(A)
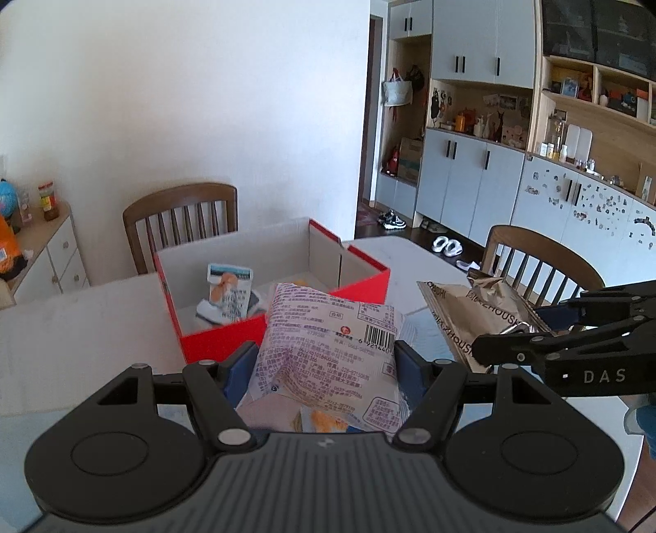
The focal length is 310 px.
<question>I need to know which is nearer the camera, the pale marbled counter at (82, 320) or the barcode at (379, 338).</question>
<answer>Between the pale marbled counter at (82, 320) and the barcode at (379, 338), the one closer to the camera is the barcode.</answer>
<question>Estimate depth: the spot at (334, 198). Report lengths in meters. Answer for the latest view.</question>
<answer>The spot at (334, 198) has a depth from the camera of 1.42 m.</answer>
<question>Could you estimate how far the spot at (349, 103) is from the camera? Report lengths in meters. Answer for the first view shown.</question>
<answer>Seen from the camera, the spot at (349, 103) lies at a depth of 1.21 m.</answer>
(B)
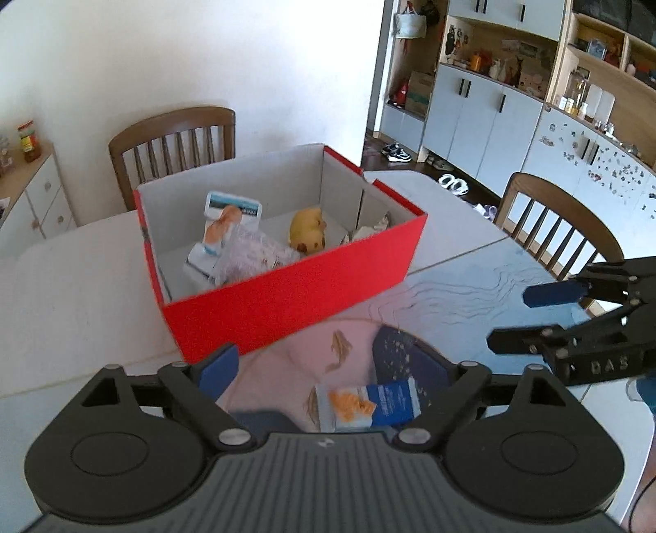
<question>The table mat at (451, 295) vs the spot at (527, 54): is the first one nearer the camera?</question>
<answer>yep</answer>
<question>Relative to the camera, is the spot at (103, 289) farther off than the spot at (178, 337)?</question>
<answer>yep</answer>
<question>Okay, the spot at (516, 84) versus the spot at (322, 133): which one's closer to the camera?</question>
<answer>Depth-wise, of the spot at (516, 84) and the spot at (322, 133), the nearer is the spot at (322, 133).</answer>
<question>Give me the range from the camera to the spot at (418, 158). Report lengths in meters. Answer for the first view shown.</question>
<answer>The spot at (418, 158) has a depth from the camera of 2.58 m.</answer>
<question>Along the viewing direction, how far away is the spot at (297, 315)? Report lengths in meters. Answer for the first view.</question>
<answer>From where the picture was taken, the spot at (297, 315) is about 0.14 m away.</answer>
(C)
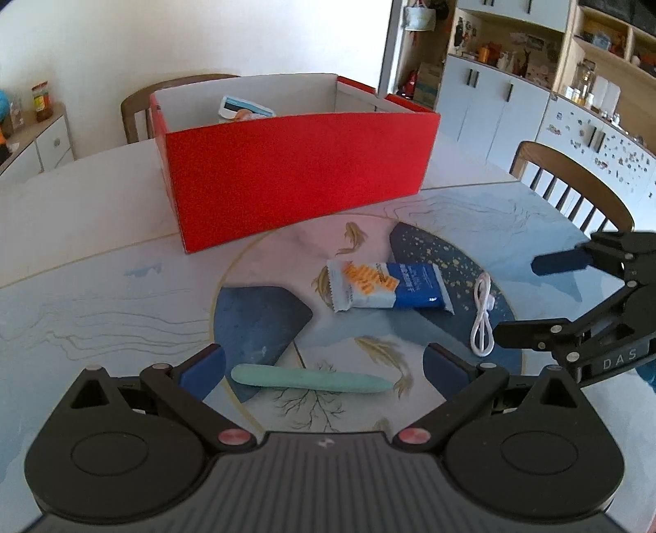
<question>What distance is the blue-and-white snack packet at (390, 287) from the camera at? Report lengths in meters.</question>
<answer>From where the picture was taken, the blue-and-white snack packet at (390, 287) is about 0.22 m away.</answer>
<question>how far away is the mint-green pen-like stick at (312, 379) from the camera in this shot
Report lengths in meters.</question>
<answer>The mint-green pen-like stick at (312, 379) has a depth from the camera of 0.17 m.</answer>
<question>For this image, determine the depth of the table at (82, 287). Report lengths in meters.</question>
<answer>From the look of it, the table at (82, 287) is 0.20 m from the camera.</answer>
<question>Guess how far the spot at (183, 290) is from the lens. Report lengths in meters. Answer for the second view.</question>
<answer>The spot at (183, 290) is at a depth of 0.35 m.</answer>
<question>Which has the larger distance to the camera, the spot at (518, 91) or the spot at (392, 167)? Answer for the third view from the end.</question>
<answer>Of the two, the spot at (518, 91) and the spot at (392, 167), the farther is the spot at (392, 167).</answer>
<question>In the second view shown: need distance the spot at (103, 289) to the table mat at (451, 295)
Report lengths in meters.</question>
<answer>As the crow flies, the spot at (103, 289) to the table mat at (451, 295) is 0.47 m.</answer>
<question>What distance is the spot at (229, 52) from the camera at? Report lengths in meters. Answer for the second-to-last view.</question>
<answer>From where the picture was taken, the spot at (229, 52) is about 0.81 m away.</answer>
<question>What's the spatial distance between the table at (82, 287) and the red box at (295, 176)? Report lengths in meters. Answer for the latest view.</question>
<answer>The distance from the table at (82, 287) to the red box at (295, 176) is 0.21 m.</answer>
